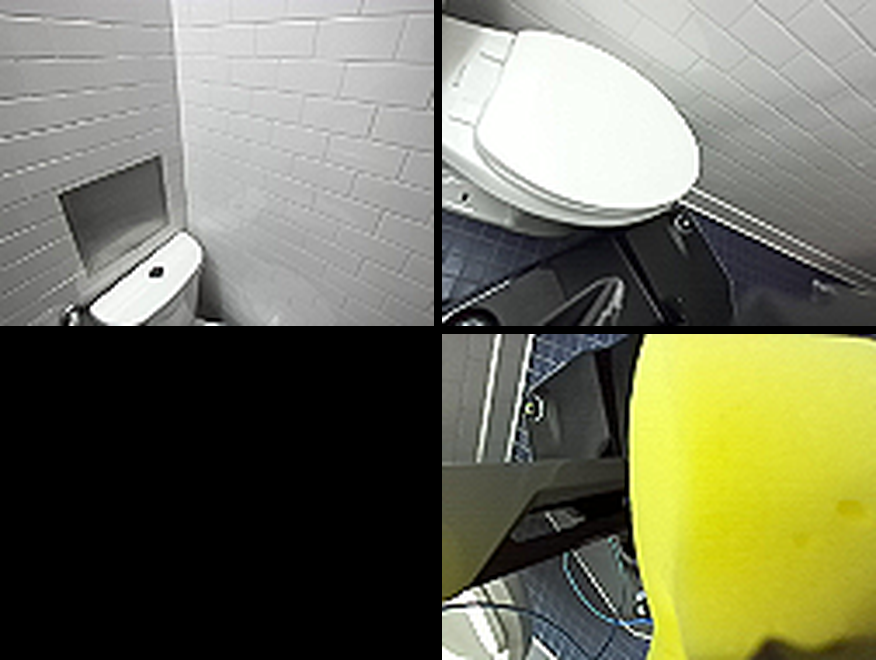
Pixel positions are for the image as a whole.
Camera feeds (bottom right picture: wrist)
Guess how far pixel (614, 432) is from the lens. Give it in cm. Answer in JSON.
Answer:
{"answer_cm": 57.0}
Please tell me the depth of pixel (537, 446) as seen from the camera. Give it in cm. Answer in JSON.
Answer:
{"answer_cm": 67.0}
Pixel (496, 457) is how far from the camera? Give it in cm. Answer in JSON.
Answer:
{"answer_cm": 119.8}
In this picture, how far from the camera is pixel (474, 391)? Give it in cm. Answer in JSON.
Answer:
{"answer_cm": 110.9}
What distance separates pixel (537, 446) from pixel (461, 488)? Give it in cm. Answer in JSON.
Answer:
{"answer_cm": 51.6}
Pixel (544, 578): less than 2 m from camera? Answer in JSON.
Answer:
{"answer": true}
